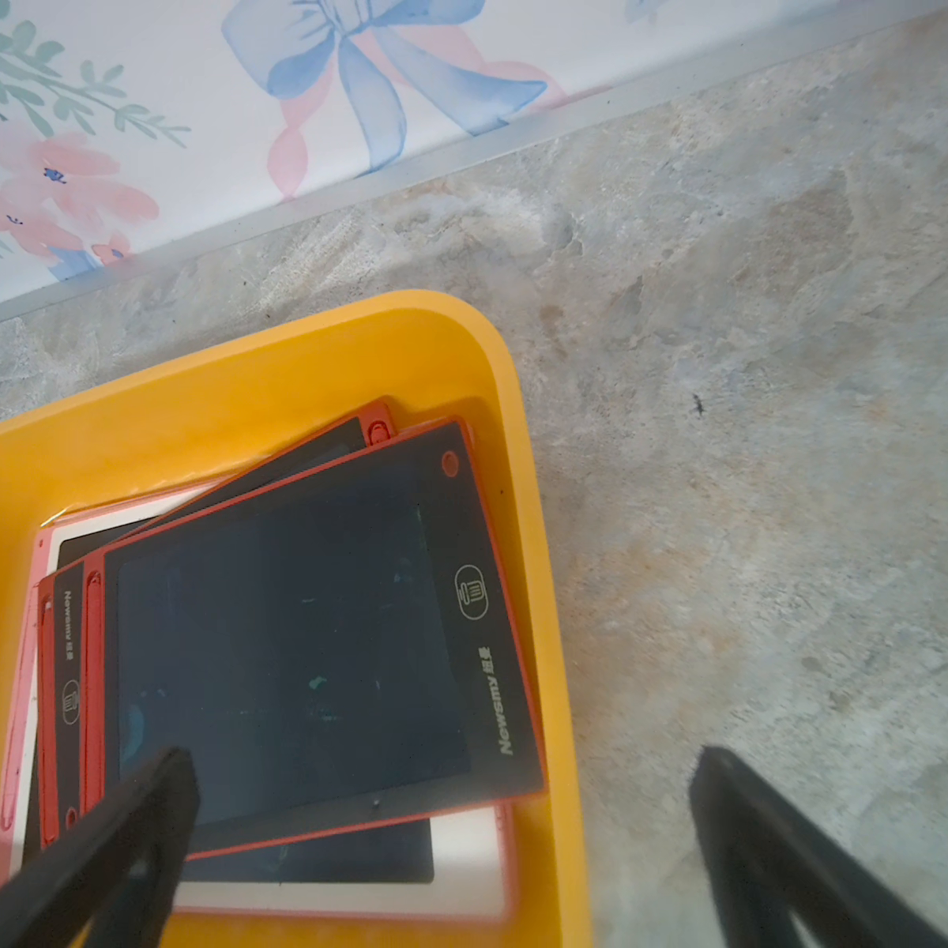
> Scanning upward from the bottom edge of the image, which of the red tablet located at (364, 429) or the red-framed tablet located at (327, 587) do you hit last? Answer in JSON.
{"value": "the red tablet"}
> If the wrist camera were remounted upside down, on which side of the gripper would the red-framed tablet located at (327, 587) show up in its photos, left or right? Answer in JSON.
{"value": "right"}
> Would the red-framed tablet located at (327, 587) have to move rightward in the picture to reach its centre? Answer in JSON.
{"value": "yes"}
